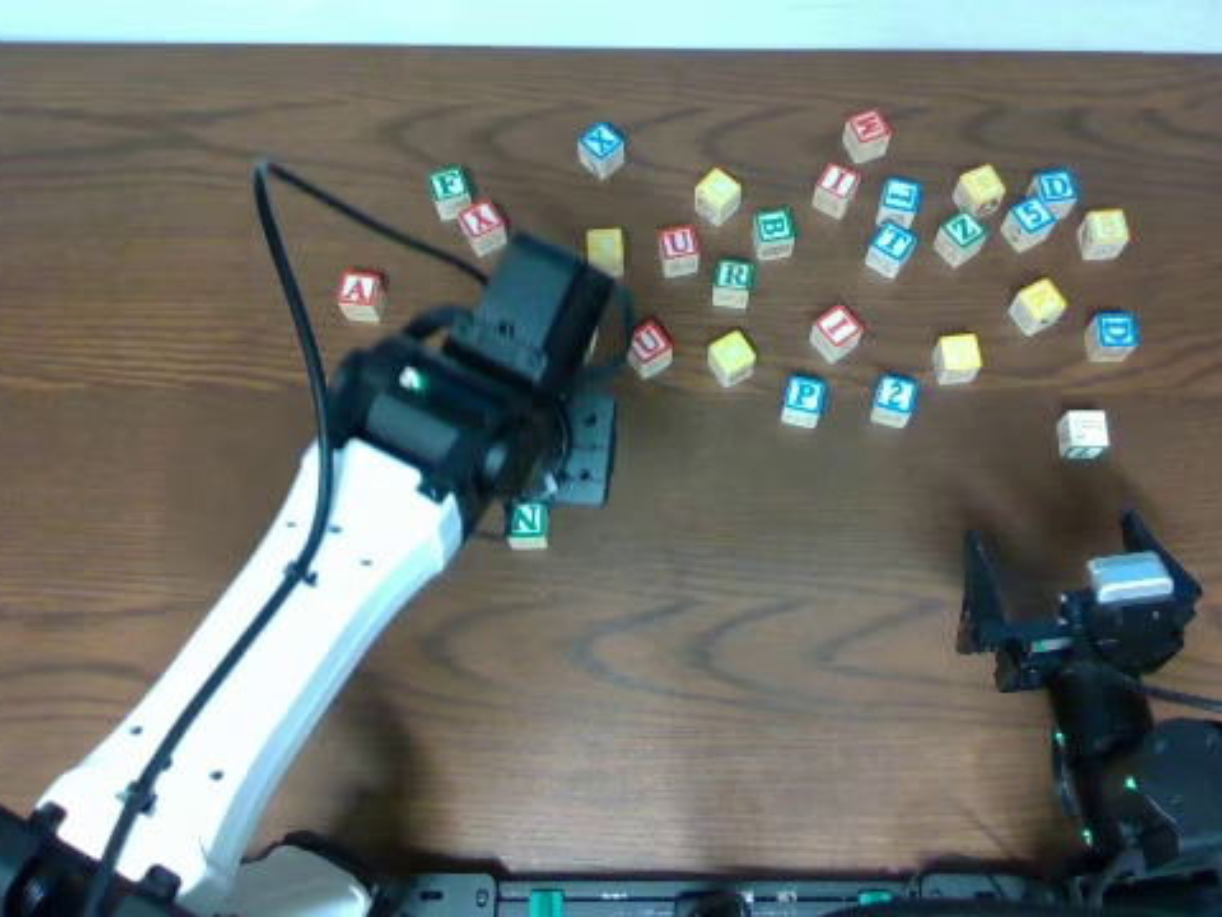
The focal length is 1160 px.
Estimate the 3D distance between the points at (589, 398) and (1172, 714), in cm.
35.5
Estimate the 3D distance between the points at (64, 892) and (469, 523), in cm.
20.9
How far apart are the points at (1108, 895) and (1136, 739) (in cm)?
10.6
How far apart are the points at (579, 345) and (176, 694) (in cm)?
24.8
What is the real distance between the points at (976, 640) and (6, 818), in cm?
52.3
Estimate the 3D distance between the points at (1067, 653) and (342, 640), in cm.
44.2
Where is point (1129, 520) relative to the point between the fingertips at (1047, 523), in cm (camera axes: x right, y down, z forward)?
4.7, -0.3, -1.7
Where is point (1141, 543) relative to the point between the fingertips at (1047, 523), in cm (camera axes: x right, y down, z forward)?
4.9, 1.1, -3.0
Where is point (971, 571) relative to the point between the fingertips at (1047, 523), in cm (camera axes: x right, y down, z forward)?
-5.1, 3.1, -0.4
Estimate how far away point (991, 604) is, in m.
0.711
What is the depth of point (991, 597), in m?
0.716
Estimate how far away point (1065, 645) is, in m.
0.693
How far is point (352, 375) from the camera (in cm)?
50.4
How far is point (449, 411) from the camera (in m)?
0.486
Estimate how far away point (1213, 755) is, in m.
0.597
